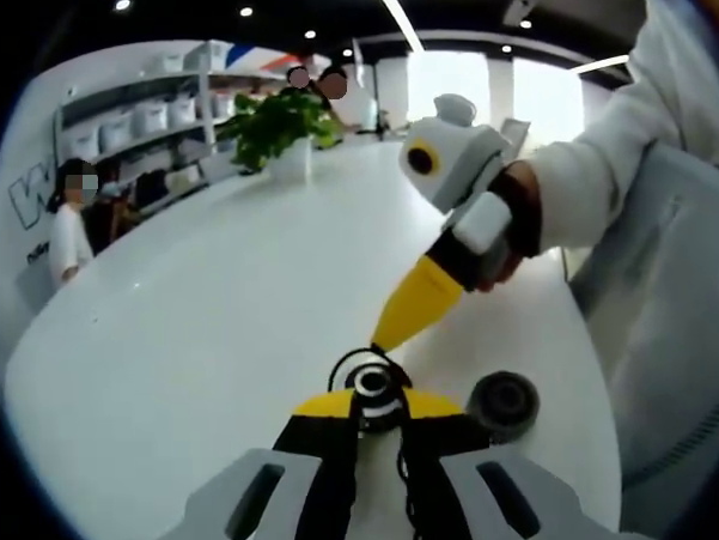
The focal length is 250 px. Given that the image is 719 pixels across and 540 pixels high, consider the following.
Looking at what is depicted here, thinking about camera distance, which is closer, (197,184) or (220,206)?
(220,206)

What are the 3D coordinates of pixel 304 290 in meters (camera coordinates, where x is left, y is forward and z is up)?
(0.053, 0.240, -0.019)

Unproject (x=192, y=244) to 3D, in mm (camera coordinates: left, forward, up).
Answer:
(312, 397, 47)

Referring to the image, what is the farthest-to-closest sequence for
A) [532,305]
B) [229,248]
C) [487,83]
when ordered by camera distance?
[487,83] > [229,248] > [532,305]

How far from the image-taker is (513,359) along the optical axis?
144 mm

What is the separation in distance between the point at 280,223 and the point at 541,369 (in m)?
0.405

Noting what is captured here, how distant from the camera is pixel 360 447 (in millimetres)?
113

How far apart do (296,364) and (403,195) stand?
0.389 meters

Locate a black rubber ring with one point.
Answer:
(347,364)

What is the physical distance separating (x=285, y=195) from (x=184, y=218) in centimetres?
32.0

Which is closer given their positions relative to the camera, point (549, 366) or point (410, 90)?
point (549, 366)

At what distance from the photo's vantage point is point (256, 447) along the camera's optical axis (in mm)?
112

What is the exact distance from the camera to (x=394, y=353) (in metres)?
0.166

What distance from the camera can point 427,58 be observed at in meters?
3.466

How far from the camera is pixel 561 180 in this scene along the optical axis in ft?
0.427

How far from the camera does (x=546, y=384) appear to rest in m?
0.120

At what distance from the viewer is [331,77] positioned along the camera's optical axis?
1506 millimetres

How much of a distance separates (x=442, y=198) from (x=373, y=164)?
0.691 metres
